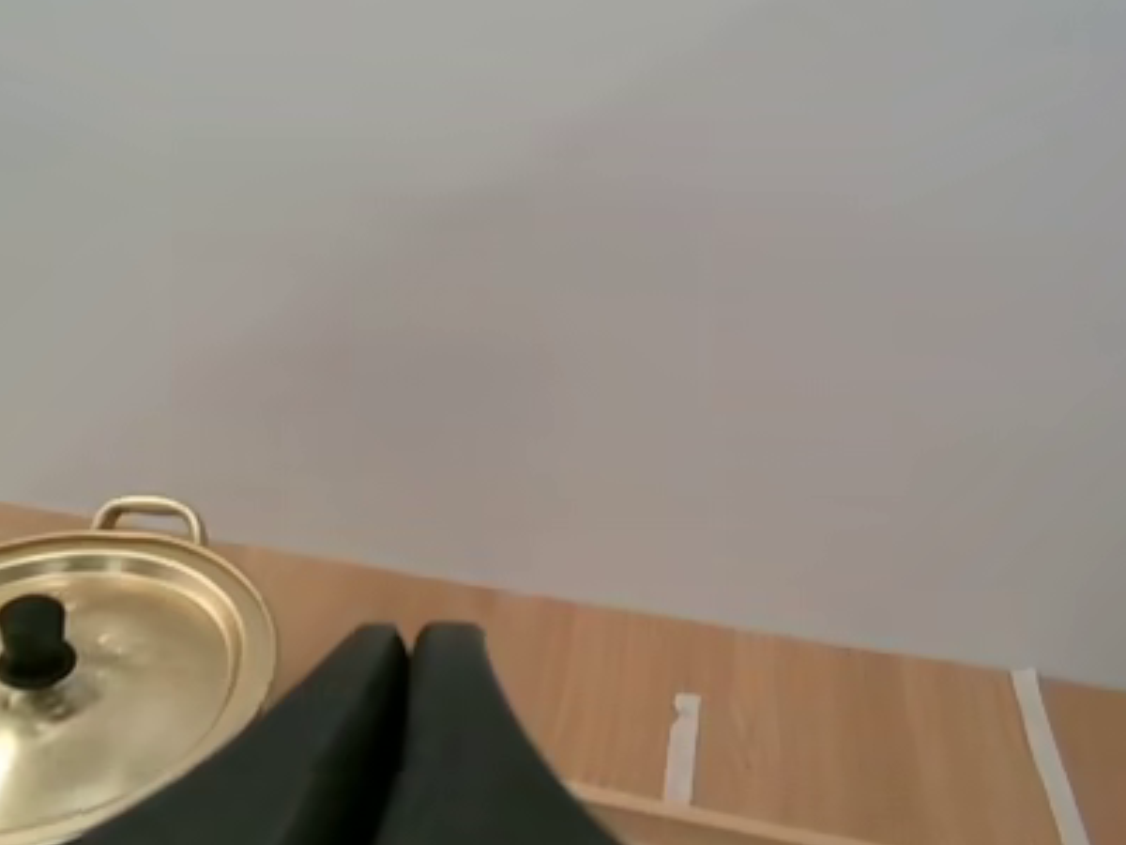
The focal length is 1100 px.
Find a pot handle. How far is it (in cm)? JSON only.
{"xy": [142, 505], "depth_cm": 47.7}
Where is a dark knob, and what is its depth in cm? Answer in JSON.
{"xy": [35, 660], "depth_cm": 38.3}
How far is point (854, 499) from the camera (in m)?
0.522
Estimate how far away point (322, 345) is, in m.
0.547
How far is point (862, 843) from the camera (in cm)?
41.2
